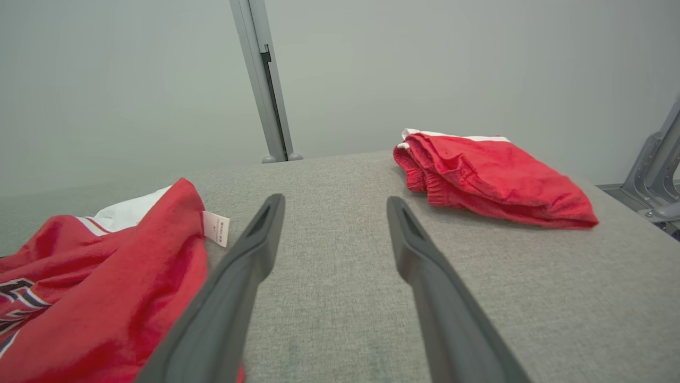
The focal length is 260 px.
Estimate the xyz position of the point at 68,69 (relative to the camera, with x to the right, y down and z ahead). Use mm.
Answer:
(-600, -263, 541)

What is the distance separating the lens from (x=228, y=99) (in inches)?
23.37

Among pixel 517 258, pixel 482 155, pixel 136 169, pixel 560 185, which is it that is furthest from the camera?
pixel 136 169

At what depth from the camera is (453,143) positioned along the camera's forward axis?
285mm

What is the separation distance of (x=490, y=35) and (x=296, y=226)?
587 millimetres

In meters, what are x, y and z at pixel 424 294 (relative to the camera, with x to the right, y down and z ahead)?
(0.024, 0.030, 0.072)

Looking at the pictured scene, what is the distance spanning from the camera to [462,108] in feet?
2.029

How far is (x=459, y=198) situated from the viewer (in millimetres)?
222

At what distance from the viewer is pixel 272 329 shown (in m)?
0.164

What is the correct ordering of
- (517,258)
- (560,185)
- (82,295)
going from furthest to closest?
(560,185)
(517,258)
(82,295)

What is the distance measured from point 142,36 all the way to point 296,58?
0.319 meters

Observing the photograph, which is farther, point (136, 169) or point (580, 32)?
point (136, 169)

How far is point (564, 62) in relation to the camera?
56.3cm

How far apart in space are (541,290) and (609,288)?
0.049 m

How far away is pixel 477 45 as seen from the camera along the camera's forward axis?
54.5cm

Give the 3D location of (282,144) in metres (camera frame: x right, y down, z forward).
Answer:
(-0.145, -0.113, 0.670)

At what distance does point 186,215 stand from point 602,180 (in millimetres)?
1059

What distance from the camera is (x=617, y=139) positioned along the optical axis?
2.180 ft

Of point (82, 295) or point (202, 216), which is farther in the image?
point (202, 216)

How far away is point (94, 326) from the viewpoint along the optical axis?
0.134 metres

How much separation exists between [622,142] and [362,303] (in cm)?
93.6

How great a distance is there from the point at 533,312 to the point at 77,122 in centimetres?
91.5

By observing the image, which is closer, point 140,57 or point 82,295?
point 82,295
